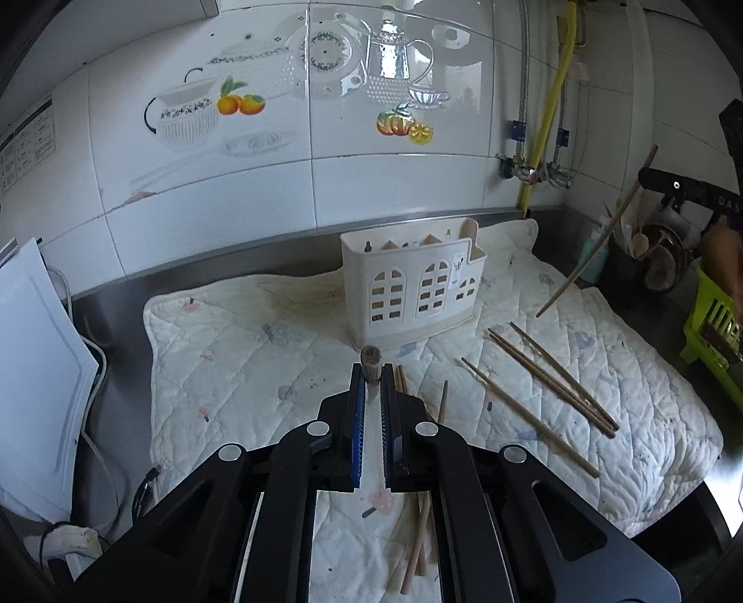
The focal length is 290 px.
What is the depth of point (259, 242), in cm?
39.1
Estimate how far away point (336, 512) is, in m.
0.203
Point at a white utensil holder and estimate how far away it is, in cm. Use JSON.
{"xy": [411, 279], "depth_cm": 32.8}
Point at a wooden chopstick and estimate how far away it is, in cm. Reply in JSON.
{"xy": [504, 396], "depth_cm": 30.3}
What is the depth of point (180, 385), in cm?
30.5
